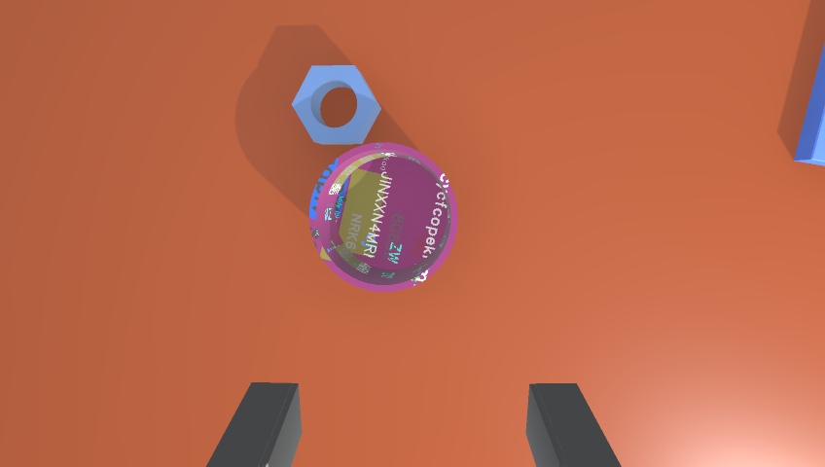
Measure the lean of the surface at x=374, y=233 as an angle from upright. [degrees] 90
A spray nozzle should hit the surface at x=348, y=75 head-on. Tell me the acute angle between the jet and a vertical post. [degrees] 0
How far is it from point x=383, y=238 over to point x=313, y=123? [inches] 2.4
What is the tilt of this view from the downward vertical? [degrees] 7
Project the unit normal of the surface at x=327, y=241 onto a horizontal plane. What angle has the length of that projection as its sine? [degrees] 88
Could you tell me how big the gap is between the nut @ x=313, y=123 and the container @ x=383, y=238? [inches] 0.2
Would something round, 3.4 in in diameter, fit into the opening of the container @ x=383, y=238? No
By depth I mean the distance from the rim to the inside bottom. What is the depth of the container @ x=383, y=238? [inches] 1.2
